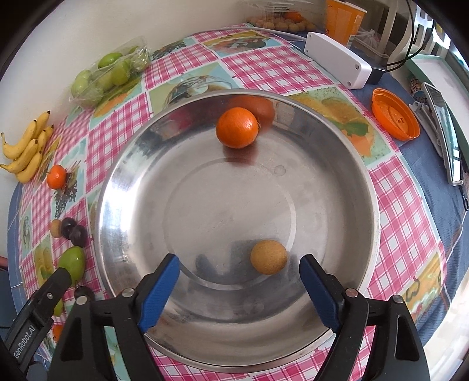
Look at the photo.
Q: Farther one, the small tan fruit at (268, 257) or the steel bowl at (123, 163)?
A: steel bowl
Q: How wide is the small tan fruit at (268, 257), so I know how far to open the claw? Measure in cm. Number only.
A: 2.7
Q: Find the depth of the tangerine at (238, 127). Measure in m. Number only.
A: 0.133
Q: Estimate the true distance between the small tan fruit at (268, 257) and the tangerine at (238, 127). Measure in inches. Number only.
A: 4.0
